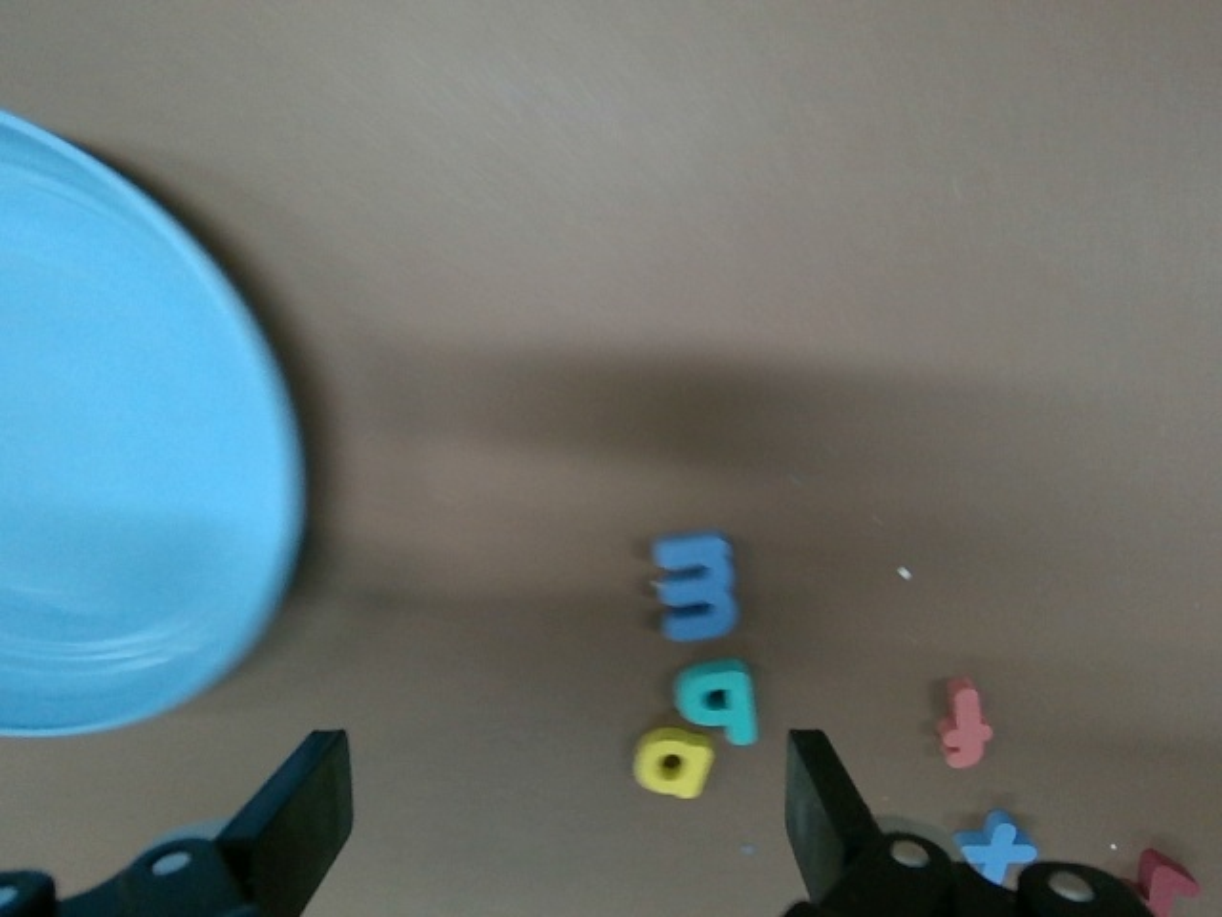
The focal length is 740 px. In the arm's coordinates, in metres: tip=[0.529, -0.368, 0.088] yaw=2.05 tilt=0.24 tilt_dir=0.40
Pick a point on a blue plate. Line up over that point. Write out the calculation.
Blue plate: pixel (149, 453)
Spot straight below the gripper: (591, 556)
Gap right in the picture ~ -0.140 m
Gap up in the picture ~ 0.043 m
Picture right, in the arm's axes = (cos(yaw), sin(yaw)) = (cos(2.05), sin(2.05)) = (-0.461, 0.887)
Picture up, in the arm's axes = (-sin(yaw), cos(yaw)) = (-0.887, -0.461)
Move = gap right * picture right + gap up * picture up = -0.140 * (-0.461, 0.887) + 0.043 * (-0.887, -0.461) = (0.026, -0.144) m
Goal = tip + move = (0.529, -0.368) + (0.026, -0.144) = (0.555, -0.512) m
Length of the move = sqrt(0.026**2 + (-0.144)**2) = 0.146 m
Lined up to begin with (within 0.02 m)? 0.146 >= 0.02, so no
